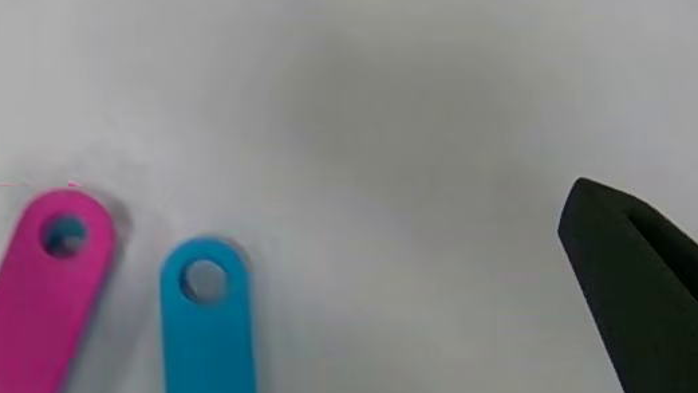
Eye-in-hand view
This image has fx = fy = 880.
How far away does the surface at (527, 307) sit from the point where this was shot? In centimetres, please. About 18.7 centimetres from the camera.
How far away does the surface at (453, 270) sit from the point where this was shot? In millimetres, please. Somewhere near 186 millimetres.
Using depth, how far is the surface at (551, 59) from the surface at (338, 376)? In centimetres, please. Roughly 8.1 centimetres.
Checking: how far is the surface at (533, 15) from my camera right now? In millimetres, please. It's 201 millimetres away.
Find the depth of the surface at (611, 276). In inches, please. That's 4.7 inches.
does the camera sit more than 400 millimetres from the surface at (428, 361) Nope.
